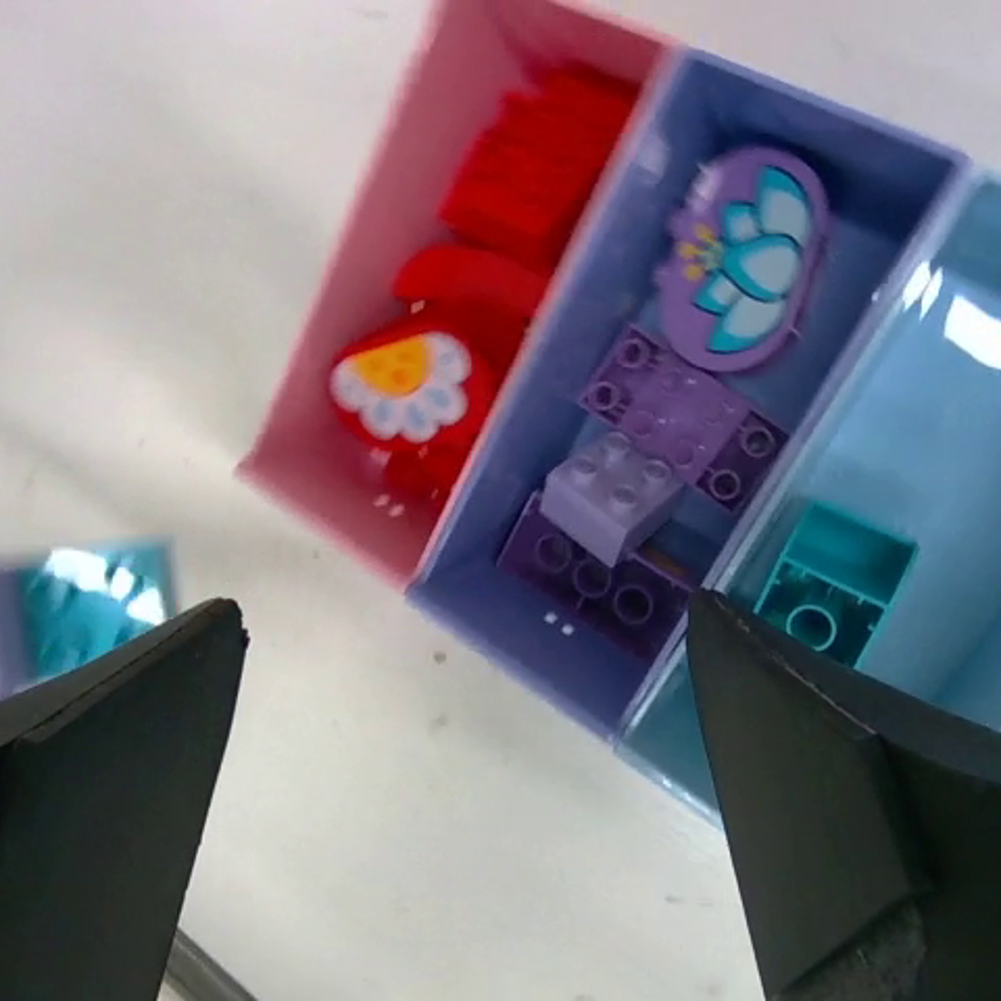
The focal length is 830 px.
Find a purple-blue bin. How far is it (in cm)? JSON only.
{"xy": [885, 178], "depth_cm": 21.3}
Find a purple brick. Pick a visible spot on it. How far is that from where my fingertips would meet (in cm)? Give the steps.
Where the fingertips would meet: at (463, 613), depth ≈ 14.9 cm
Purple brick: at (609, 495), depth ≈ 25.2 cm
Forward = object depth - fingertip depth = 25.2 - 14.9 = 10.3 cm
Right of the fingertips ≈ 4.1 cm
Down from the fingertips ≈ -2.3 cm
Distance = √(forward² + right² + down²) = √(10.3² + 4.1² + (-2.3)²) = 11.3 cm
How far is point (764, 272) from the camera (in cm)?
23.1
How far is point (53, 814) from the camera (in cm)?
8.6
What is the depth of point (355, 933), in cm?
36.2
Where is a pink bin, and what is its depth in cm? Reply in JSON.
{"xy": [484, 46], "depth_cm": 25.3}
